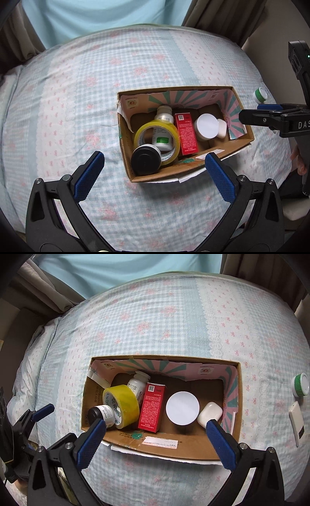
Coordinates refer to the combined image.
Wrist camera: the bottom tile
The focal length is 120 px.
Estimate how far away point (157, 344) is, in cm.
31.1
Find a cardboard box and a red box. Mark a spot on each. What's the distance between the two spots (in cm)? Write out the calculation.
Cardboard box: pixel (186, 450), depth ≈ 17.4 cm
Red box: pixel (152, 407), depth ≈ 24.8 cm
Difference in the image plane ≈ 8.5 cm
Depth difference = 24.8 - 17.4 = 7.4 cm
Distance = sqrt(difference in the image plane^2 + depth difference^2) = sqrt(8.5^2 + 7.4^2) = 11.3 cm
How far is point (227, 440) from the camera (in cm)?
7.4
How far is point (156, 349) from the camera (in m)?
0.309
